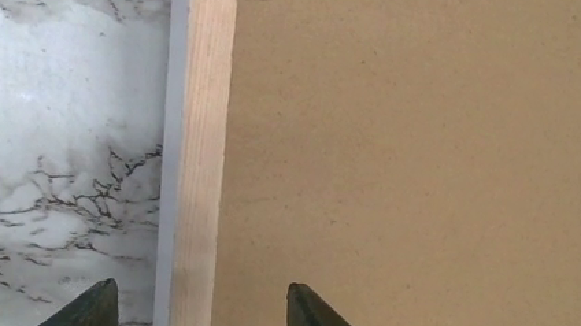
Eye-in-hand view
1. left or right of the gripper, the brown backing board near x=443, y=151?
right
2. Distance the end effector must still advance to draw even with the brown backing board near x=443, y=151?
77mm
